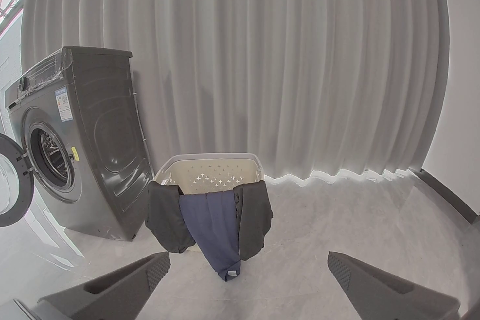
1. Is the black garment seen at column 254, row 211 too wide for a 5 centimeters grip?
Yes.
2. Destination is the laundry basket seen at column 210, row 172. Moving the black garment seen at column 254, row 211 there: closer to the camera or farther from the camera?
Farther.
3. which direction in depth does the navy garment seen at column 208, row 214 travel to get to the laundry basket seen at column 210, row 172: farther from the camera or closer to it?
Farther.
